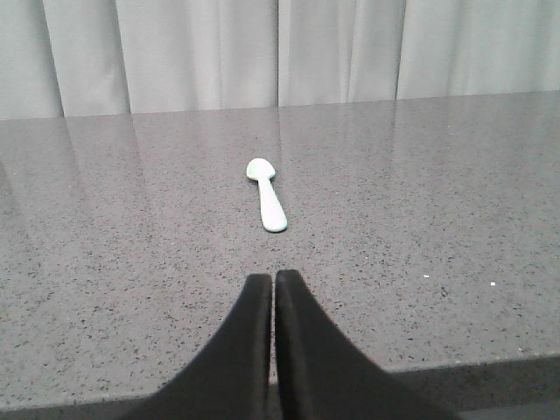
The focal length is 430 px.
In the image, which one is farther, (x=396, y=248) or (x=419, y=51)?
(x=419, y=51)

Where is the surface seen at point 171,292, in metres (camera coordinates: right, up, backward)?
(-0.071, -0.072, -0.310)

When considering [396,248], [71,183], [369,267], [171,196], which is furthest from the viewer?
[71,183]

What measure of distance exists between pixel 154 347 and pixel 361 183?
0.292 meters

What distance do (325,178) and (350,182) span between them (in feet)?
0.092

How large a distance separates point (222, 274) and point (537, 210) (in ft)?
0.973

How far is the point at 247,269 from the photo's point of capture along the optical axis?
0.334 m

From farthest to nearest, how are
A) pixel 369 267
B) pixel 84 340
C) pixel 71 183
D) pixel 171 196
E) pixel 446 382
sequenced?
pixel 71 183, pixel 171 196, pixel 369 267, pixel 84 340, pixel 446 382

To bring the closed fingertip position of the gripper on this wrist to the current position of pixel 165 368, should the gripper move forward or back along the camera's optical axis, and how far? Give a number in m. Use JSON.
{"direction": "forward", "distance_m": 0.127}

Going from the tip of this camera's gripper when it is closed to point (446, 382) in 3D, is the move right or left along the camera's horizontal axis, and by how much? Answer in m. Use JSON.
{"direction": "right", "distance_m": 0.099}

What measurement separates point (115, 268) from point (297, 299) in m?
0.276

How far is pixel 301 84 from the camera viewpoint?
817 millimetres

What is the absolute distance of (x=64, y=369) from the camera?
0.250 m

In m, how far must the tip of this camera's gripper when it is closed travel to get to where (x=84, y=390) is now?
0.171

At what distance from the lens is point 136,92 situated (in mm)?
794

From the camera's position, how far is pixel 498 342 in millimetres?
257

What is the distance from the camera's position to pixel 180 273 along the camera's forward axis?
0.332 m

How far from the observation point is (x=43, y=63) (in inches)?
30.16

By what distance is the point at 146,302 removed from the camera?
0.302 metres

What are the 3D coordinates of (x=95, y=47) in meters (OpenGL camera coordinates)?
(-0.302, 0.250, -0.758)

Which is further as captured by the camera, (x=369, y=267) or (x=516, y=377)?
(x=369, y=267)

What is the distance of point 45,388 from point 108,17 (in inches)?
26.17

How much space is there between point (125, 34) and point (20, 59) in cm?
18.9

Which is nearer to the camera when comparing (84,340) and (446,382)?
(446,382)

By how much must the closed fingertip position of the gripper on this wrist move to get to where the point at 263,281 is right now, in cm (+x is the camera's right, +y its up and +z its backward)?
(-0.2, 0.7, 1.0)

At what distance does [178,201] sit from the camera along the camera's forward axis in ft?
1.471

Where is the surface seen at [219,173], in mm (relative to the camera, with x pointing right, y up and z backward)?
(-61, 22, -516)
